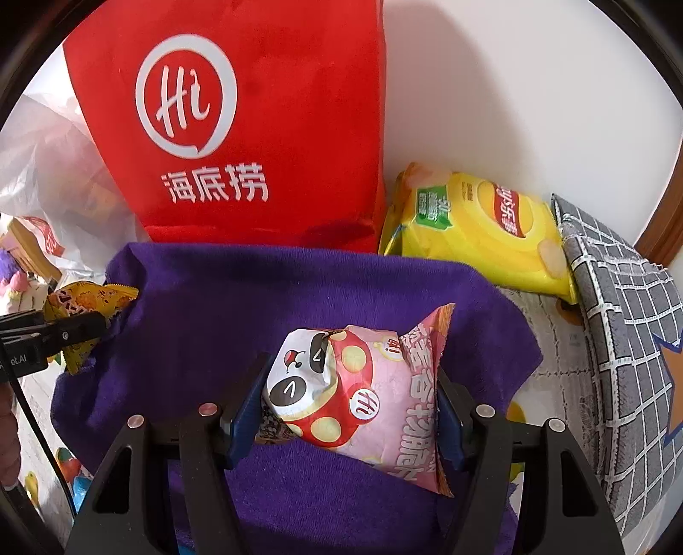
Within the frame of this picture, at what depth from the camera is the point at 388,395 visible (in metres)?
0.082

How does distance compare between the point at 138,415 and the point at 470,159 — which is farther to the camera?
the point at 470,159

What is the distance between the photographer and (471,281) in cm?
15.9

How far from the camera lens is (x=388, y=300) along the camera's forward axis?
7.22 inches

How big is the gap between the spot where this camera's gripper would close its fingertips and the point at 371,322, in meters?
0.055

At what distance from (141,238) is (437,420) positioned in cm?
31.4

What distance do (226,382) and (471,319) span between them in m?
0.167

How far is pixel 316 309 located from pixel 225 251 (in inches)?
3.36

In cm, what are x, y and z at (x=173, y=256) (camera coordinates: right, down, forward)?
(-15.5, -3.1, 19.8)

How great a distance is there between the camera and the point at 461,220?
180 mm

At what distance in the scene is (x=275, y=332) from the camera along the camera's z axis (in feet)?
0.590

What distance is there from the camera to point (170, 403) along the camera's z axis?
0.485 feet

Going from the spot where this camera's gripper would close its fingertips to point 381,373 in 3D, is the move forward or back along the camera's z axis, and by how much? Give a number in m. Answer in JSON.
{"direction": "back", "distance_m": 0.043}

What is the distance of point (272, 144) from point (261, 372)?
112 millimetres

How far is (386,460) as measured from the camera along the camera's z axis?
7.5 cm

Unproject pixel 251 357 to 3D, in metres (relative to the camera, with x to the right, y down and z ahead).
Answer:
(-0.066, 0.046, 0.170)

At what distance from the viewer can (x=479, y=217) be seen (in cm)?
18.3

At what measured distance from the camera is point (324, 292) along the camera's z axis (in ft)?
0.630

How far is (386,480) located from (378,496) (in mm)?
11

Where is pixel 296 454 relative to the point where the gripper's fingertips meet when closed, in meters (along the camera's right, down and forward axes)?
(-0.031, 0.061, 0.003)

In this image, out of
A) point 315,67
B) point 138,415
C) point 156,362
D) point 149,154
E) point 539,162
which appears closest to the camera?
point 138,415

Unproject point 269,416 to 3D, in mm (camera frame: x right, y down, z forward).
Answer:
(-29, 48, 88)

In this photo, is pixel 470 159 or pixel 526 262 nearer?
pixel 526 262

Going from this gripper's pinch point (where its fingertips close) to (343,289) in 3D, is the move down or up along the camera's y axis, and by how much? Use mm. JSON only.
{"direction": "up", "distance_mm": 38}

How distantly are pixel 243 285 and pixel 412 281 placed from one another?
0.429ft

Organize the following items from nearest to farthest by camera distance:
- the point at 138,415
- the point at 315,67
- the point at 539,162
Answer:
the point at 138,415, the point at 315,67, the point at 539,162
